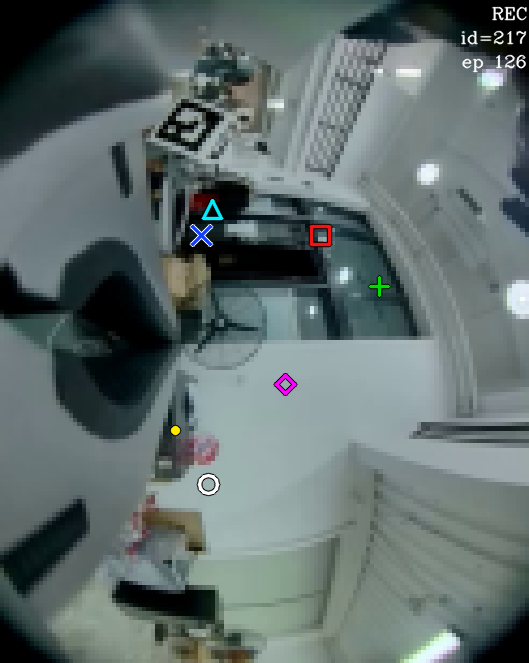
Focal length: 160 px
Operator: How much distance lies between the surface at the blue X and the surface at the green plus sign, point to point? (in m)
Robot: approx. 3.51 m
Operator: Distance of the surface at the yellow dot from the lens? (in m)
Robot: approx. 0.69 m
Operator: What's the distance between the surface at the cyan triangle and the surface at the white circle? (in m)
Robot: approx. 3.98 m
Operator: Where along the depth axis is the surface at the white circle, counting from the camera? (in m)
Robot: approx. 1.17 m
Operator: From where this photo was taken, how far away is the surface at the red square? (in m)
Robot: approx. 2.83 m
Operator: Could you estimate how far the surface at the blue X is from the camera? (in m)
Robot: approx. 2.45 m
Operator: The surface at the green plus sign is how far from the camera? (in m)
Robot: approx. 2.95 m
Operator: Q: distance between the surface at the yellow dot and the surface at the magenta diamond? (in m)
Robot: approx. 1.16 m
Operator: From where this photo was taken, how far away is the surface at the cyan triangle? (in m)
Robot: approx. 2.57 m
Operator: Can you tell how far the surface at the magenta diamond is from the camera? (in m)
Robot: approx. 1.63 m
